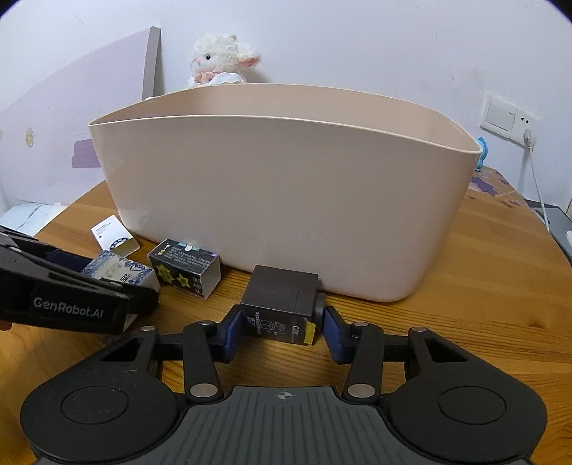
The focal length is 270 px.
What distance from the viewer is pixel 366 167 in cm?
11.0

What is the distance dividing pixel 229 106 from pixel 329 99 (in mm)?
128

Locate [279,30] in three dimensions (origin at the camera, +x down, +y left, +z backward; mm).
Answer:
(-472, 14, -427)

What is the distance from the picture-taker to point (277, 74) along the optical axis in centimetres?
49.8

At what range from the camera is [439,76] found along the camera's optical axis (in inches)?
15.86

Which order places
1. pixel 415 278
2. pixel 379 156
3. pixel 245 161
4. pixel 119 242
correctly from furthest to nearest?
pixel 119 242 > pixel 415 278 > pixel 245 161 > pixel 379 156

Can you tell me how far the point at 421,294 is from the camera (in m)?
0.188

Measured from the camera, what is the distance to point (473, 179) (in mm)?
396

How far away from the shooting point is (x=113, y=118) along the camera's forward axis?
0.194 metres

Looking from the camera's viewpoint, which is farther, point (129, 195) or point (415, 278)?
point (129, 195)

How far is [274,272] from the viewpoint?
157 millimetres

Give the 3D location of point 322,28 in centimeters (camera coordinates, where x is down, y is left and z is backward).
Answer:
(-46.1, -7.5, -40.7)

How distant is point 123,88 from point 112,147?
0.572 meters

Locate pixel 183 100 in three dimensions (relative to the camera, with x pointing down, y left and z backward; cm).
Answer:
(-18.7, 12.8, -27.6)

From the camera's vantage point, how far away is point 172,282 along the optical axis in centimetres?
18.5

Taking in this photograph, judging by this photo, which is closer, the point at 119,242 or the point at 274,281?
the point at 274,281

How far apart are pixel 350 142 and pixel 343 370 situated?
12.2cm

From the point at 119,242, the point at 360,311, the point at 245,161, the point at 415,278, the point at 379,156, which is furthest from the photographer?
the point at 119,242

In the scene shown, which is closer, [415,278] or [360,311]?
[415,278]

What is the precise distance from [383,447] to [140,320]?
0.174 meters

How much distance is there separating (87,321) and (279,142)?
120mm

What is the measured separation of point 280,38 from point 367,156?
21.09 inches

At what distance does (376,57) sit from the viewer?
1.382 feet
